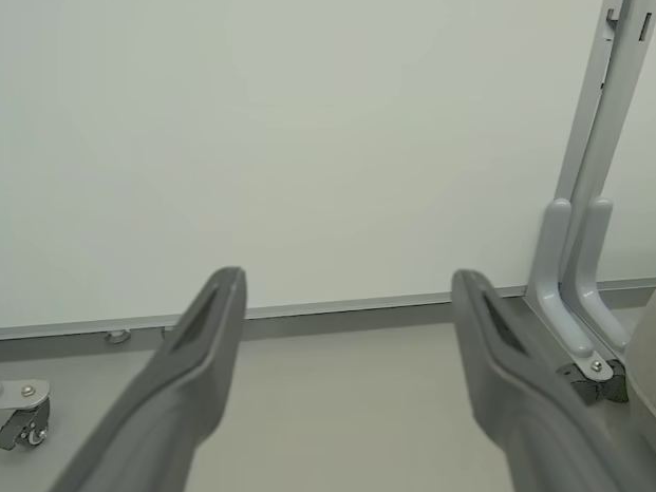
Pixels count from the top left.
**Question:** depth from camera for the surface at (538, 116)
Use metres.
**Answer:** 0.694

**Question:** what is distance of the surface at (617, 32) to the camera
Use metres.
**Answer:** 0.660

**Question:** Give me the difference in range between the surface at (298, 333) and the surface at (237, 112), the first being farther. Use metres.
**Answer:** 0.221

**Question:** Estimate the distance that separates the surface at (237, 112) and the surface at (479, 37). Use metres.
**Answer:** 0.308

**Question:** Distance between the surface at (538, 116) and the surface at (308, 263) please
Use metres.
**Answer:** 0.374

**Question:** Now find how far the surface at (298, 333) is from the surface at (617, 32). Use metres.
**Answer:** 0.626

